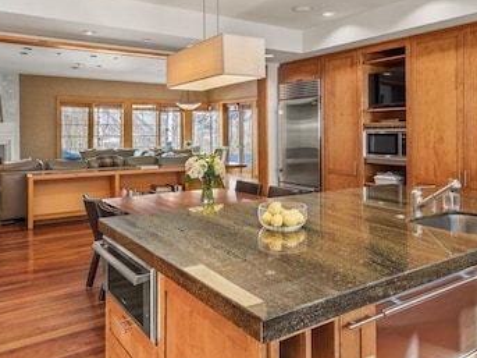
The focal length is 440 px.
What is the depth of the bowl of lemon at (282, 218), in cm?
198.1
